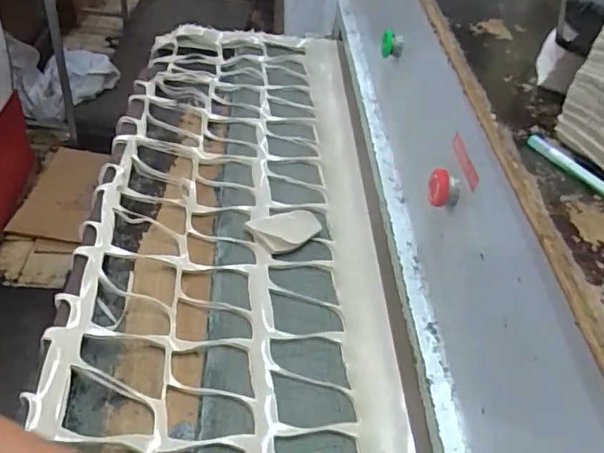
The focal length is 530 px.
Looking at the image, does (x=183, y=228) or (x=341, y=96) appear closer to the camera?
(x=183, y=228)

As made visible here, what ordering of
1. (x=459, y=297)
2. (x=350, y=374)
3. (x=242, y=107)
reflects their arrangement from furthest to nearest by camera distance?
1. (x=242, y=107)
2. (x=350, y=374)
3. (x=459, y=297)

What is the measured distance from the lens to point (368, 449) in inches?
22.27

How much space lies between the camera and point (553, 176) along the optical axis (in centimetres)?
42.7

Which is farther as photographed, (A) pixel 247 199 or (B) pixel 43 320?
(B) pixel 43 320

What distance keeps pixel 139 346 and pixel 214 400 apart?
114 millimetres

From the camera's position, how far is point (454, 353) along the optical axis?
21.19 inches

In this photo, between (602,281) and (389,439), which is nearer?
(602,281)

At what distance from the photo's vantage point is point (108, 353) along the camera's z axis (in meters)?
0.609

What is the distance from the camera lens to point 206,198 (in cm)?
85.7

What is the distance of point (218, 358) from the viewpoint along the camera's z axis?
2.045 ft

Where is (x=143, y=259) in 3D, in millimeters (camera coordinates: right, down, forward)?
(-215, 44, 708)

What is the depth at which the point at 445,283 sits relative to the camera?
588mm

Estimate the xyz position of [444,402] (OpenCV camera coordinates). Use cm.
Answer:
(13.5, 16.7, 50.9)

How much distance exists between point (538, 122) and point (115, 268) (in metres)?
0.540

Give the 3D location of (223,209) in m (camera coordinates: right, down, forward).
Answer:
(-0.121, -0.026, 0.803)

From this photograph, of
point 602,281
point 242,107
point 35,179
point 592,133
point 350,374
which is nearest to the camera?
point 602,281

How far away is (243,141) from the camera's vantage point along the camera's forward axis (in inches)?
37.12

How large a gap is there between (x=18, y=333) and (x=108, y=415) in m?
1.420

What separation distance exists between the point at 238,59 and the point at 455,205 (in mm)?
790

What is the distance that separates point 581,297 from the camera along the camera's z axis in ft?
1.101

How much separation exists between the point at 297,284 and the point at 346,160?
28.6 centimetres

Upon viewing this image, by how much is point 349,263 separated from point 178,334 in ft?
0.880
